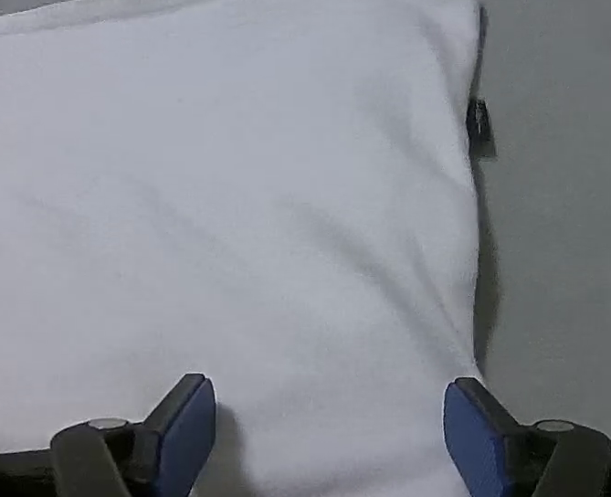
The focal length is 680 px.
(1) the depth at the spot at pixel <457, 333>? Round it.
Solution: About 0.17 metres.
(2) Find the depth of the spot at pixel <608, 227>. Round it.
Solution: About 0.20 metres.
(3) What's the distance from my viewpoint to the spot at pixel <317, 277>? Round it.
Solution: About 0.19 metres.
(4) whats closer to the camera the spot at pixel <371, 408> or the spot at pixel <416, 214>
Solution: The spot at pixel <371, 408>.
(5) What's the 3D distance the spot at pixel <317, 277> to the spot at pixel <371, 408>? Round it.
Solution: About 0.04 metres.
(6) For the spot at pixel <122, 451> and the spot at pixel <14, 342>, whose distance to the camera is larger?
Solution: The spot at pixel <14, 342>.
